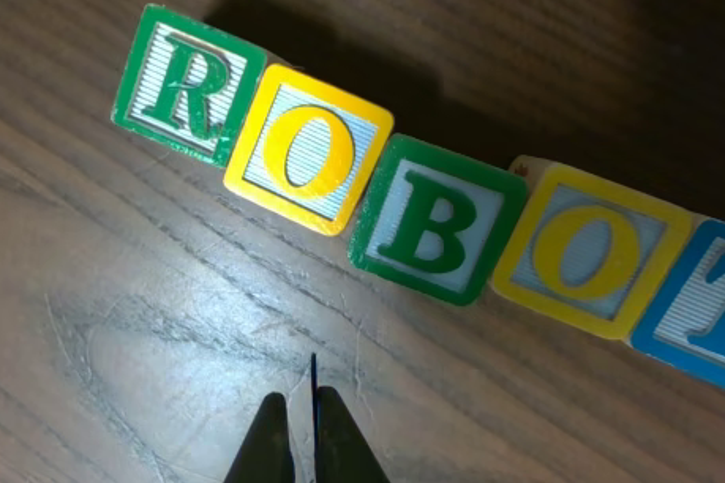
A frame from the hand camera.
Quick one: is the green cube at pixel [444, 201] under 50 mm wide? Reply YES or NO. YES
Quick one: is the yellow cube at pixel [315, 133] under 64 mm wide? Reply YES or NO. YES
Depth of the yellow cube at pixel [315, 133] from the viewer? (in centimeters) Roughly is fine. ~11 cm
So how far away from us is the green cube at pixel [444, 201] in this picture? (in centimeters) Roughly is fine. ~11 cm
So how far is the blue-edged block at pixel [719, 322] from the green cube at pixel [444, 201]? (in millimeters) ~58 mm
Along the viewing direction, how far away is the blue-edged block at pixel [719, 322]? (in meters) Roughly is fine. ~0.10 m
